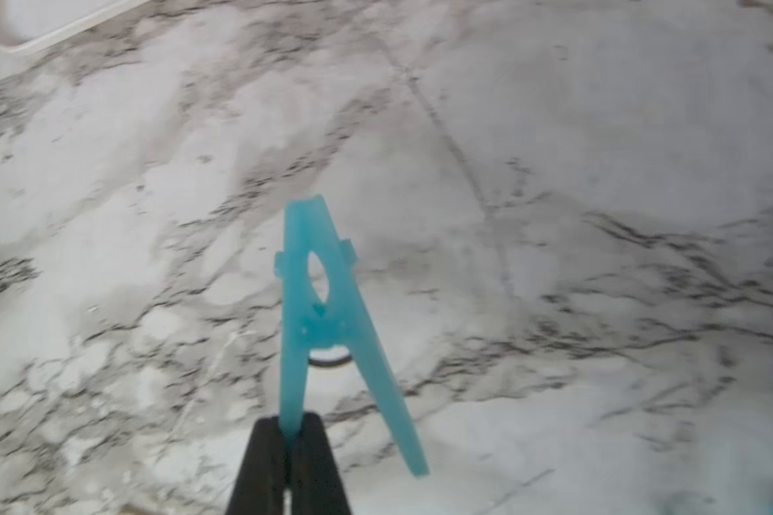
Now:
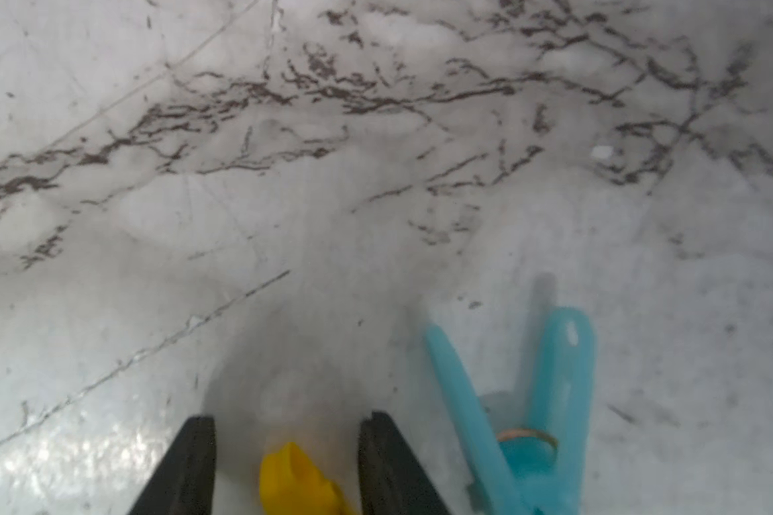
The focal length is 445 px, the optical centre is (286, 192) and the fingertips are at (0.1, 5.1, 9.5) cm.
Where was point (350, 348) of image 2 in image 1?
out of view
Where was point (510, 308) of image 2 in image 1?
[742, 504]
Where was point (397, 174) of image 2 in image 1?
[618, 399]
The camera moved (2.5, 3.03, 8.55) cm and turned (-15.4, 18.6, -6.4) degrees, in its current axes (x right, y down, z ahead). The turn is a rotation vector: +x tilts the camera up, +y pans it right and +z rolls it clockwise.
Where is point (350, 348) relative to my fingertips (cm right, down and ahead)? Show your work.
Same point in image 1: out of view, so can't triangulate
Estimated depth ≈ 9.6 cm
Right of the camera ≈ 1.4 cm
Down from the camera ≈ 3.1 cm
Offset = (right, down, depth) − fingertips = (1.4, 3.1, 9.6) − (0.1, 5.1, 9.5) = (1.3, -2.0, 0.1) cm
If I closed now, would that point be between the fingertips? maybe
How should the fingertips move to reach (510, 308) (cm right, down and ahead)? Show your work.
Same point in image 1: (742, 504)
Lens distortion: small, but non-square pixels can throw off triangulation
Estimated depth ≈ 9.5 cm
Right of the camera ≈ 4.8 cm
Down from the camera ≈ 2.3 cm
Offset = (right, down, depth) − fingertips = (4.8, 2.3, 9.5) − (0.1, 5.1, 9.5) = (4.7, -2.8, 0.0) cm
If I closed now, would that point be between the fingertips? no
